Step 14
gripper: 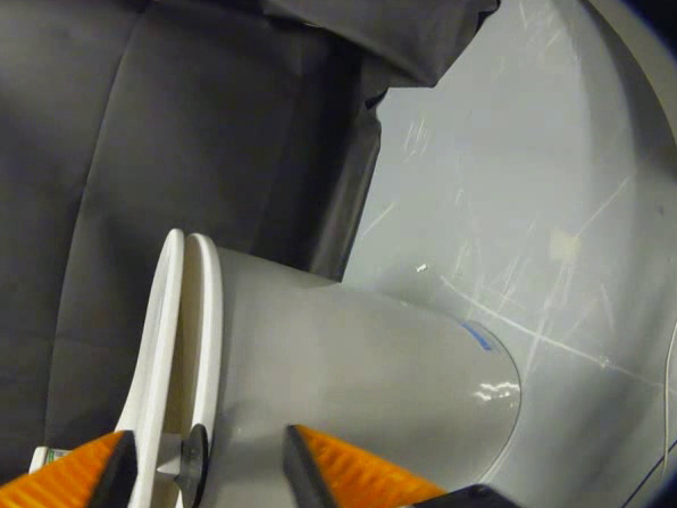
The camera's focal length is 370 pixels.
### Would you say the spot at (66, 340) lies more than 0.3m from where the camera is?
yes

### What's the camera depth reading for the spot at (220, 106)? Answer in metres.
0.643m from the camera.

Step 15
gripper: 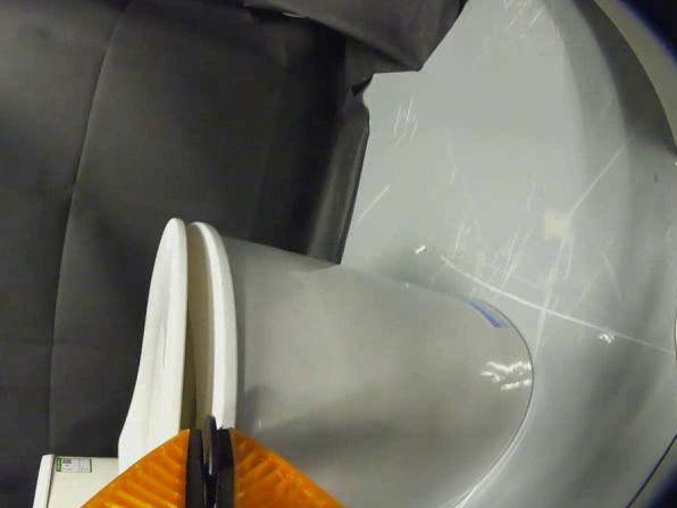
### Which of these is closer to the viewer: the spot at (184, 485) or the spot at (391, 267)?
The spot at (184, 485) is the nearer one.

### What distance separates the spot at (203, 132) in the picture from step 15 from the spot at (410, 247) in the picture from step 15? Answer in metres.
That's roughly 0.433m.

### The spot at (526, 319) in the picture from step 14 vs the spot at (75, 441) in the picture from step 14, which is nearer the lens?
The spot at (526, 319) in the picture from step 14 sits closer.

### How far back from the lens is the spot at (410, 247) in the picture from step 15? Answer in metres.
Somewhere near 0.602m.

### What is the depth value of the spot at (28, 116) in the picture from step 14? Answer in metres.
Its depth is about 0.466m.

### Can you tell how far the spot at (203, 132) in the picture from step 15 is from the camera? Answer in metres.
The camera is 0.627m from the spot at (203, 132) in the picture from step 15.

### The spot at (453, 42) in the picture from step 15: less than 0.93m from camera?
yes

